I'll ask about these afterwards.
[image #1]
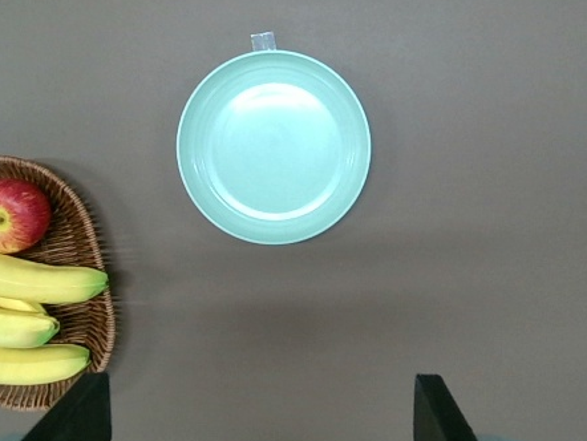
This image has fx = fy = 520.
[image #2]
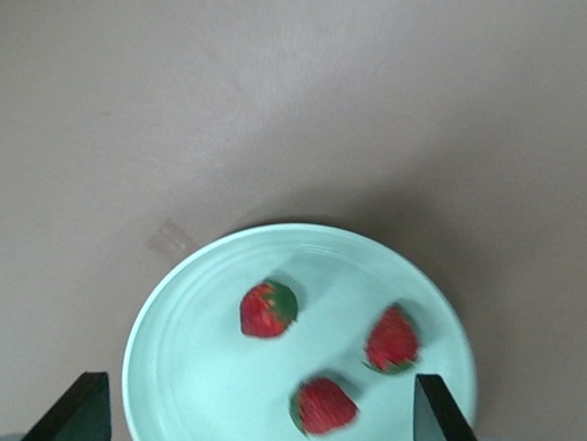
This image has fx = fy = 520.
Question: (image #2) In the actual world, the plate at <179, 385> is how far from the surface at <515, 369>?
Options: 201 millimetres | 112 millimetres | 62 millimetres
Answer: 201 millimetres

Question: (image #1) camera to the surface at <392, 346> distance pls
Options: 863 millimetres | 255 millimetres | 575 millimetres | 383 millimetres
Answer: 575 millimetres

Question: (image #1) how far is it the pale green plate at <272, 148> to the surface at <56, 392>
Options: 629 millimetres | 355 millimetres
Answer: 355 millimetres

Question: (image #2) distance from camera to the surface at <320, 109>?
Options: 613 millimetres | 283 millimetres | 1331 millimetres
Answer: 283 millimetres

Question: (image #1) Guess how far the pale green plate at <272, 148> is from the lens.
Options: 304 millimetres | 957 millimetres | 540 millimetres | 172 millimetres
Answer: 540 millimetres

